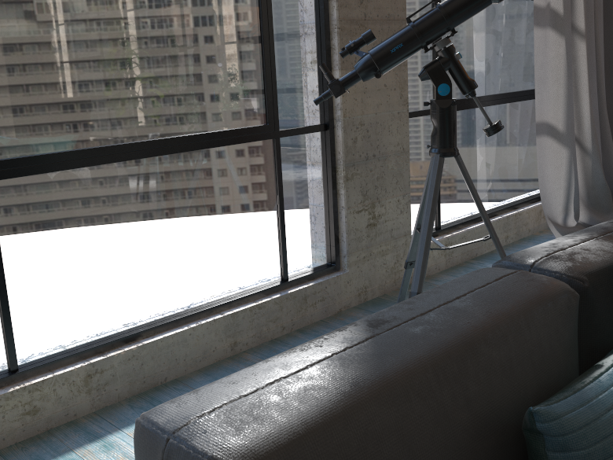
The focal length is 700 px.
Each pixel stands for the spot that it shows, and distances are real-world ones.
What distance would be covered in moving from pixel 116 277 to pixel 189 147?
528mm

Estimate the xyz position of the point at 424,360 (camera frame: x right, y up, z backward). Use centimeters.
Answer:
(16, -18, -95)

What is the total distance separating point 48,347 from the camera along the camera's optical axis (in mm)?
2226

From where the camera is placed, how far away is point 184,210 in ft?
8.29

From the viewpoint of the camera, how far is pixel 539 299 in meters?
1.16

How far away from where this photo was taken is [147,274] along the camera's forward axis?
2.45 m

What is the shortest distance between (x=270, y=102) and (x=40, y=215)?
3.33 ft

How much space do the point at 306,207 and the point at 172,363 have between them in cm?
89

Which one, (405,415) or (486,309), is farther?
(486,309)

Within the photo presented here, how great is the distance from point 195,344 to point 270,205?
640mm

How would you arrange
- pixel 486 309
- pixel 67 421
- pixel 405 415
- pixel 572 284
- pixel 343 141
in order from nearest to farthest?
1. pixel 405 415
2. pixel 486 309
3. pixel 572 284
4. pixel 67 421
5. pixel 343 141

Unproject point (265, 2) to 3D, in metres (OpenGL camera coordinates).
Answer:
(-0.16, 0.87, -2.65)

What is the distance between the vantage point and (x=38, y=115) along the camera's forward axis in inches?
82.7

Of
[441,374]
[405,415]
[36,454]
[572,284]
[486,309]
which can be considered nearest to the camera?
[405,415]

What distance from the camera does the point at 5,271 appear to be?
2.09 meters

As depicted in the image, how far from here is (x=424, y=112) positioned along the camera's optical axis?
3444mm

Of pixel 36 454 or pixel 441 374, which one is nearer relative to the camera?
pixel 441 374

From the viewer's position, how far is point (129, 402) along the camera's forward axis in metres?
2.34

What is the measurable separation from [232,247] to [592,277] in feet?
5.34

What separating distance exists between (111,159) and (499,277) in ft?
4.83

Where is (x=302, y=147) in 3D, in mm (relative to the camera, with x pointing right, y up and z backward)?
(-15, 345, -2906)

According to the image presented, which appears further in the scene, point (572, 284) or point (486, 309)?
point (572, 284)

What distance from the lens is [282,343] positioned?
9.13 feet
